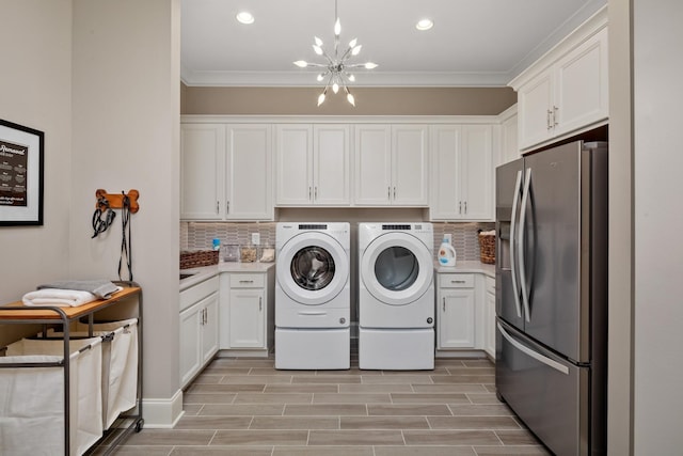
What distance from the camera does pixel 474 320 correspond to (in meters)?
3.44

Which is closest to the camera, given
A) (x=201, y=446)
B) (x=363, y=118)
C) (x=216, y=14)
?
(x=201, y=446)

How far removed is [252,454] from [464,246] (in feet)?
9.41

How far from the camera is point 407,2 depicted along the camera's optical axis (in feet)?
8.92

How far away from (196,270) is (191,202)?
73 cm

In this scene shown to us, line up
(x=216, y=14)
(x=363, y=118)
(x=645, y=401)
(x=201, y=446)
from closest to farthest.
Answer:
(x=645, y=401) → (x=201, y=446) → (x=216, y=14) → (x=363, y=118)

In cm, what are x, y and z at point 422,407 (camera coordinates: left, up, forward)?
(-53, -119, 257)

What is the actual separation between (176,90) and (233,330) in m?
2.06

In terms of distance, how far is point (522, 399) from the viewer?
225 cm

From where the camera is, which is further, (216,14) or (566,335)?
(216,14)

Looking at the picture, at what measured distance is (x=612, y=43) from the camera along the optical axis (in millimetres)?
1542

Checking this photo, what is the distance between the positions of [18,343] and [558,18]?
13.1 ft

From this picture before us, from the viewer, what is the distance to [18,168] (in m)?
1.88

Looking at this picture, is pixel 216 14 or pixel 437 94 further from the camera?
pixel 437 94

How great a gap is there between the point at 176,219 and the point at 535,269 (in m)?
2.06

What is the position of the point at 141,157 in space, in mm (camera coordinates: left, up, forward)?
(1158, 408, 2248)

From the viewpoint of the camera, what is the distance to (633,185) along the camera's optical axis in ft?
4.69

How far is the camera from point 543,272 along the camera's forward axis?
200 centimetres

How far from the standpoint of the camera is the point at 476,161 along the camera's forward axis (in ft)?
12.2

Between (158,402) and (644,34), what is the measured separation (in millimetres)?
2897

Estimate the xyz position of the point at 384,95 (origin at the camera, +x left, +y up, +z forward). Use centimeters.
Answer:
(-45, 138, 404)

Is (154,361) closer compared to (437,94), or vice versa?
(154,361)

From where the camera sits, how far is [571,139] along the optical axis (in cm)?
231
